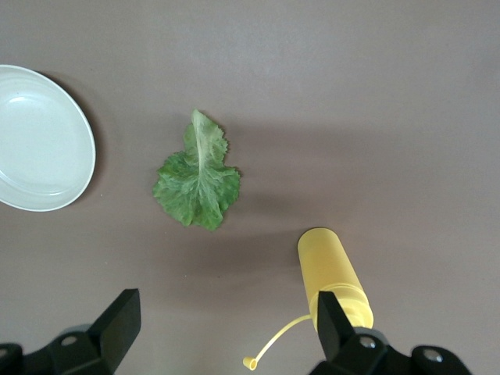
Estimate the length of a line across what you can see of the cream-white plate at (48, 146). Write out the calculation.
True size ≈ 18.7 cm
Edge pixels: (47, 78), (47, 210)
Apparent size = 210 − 78 = 132 px
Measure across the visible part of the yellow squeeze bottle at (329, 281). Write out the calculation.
True size ≈ 6.2 cm
Edge pixels: (305, 289), (355, 274)
Apparent size = √((355 − 305)² + (289 − 274)²) = 52 px
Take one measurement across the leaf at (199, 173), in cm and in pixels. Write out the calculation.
True size ≈ 11.3 cm
Edge pixels: (170, 155), (237, 196)
Apparent size = √((237 − 170)² + (196 − 155)²) = 79 px
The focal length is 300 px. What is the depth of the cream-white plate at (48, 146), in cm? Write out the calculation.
Distance from the camera = focal length × true size / apparent size = 300 × 18.7 / 132 = 42.5 cm
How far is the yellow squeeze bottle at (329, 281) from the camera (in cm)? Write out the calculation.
Distance from the camera = focal length × true size / apparent size = 300 × 6.2 / 52 = 35.8 cm
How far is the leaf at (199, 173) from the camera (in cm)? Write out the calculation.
Distance from the camera = focal length × true size / apparent size = 300 × 11.3 / 79 = 42.9 cm
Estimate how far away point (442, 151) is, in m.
0.41
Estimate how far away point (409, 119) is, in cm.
40.3
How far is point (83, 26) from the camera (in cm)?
38.2
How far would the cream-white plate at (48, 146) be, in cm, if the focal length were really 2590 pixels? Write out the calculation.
Distance from the camera = focal length × true size / apparent size = 2590 × 18.7 / 132 = 366.9 cm
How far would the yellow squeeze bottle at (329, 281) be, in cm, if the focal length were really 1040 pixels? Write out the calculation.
Distance from the camera = focal length × true size / apparent size = 1040 × 6.2 / 52 = 124.0 cm
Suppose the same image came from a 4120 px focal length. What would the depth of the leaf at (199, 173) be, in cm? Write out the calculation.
Distance from the camera = focal length × true size / apparent size = 4120 × 11.3 / 79 = 589.3 cm
